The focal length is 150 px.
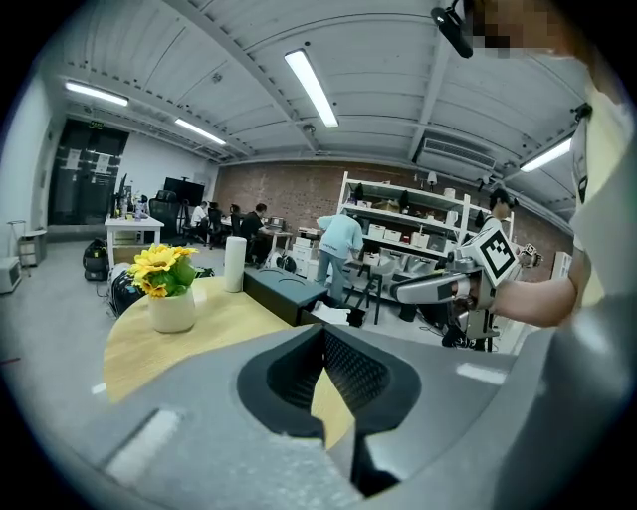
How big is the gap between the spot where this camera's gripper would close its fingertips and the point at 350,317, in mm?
320

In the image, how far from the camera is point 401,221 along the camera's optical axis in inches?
95.98

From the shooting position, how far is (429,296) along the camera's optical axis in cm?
17.3

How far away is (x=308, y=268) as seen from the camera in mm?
2686

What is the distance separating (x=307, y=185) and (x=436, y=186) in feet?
9.01

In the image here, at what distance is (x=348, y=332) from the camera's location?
0.313 ft

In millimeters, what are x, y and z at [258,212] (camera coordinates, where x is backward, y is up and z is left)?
(-2649, 718, 1164)

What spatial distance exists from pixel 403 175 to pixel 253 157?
396.1cm

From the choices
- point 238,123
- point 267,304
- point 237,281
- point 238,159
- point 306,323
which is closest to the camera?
point 306,323

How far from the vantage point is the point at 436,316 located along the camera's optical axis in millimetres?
191

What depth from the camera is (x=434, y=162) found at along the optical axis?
6.937ft

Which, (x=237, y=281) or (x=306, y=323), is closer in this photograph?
(x=306, y=323)

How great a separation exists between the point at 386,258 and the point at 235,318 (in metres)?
2.34

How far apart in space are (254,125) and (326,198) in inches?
90.43

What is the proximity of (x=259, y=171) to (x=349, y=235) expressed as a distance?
3589 mm

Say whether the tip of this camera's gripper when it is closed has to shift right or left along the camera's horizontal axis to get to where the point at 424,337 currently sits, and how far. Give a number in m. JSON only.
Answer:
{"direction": "right", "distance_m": 1.283}

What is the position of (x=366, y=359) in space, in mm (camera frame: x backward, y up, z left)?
(-63, -53, -23)

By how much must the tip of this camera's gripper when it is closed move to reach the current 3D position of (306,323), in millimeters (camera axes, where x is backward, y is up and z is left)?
(-237, -124, 44)

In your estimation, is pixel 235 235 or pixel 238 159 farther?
pixel 238 159

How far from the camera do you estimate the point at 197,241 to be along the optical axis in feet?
11.89

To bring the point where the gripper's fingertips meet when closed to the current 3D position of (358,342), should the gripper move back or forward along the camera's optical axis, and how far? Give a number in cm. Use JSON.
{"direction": "back", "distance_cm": 3.0}

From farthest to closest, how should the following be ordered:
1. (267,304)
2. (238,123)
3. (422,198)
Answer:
(238,123) > (422,198) > (267,304)

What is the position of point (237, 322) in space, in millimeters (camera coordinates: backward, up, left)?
(-313, -170, 198)

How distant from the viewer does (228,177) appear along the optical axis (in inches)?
164.73

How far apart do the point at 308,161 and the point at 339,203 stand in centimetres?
164.6

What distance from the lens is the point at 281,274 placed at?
0.51m

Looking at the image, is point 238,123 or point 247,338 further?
point 238,123
